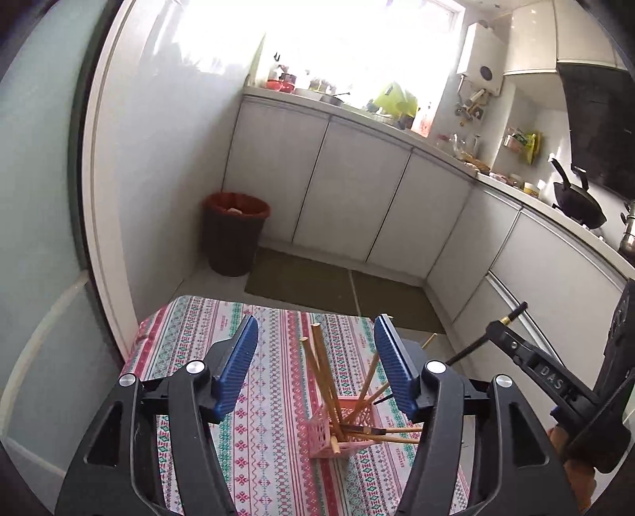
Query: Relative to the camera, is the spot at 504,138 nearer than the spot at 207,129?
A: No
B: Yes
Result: A
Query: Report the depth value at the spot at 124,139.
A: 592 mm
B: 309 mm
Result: B
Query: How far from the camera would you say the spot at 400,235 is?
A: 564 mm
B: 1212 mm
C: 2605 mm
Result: B
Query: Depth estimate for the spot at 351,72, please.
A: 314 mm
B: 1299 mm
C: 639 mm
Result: B
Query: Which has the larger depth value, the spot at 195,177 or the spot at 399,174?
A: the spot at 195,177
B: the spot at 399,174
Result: B
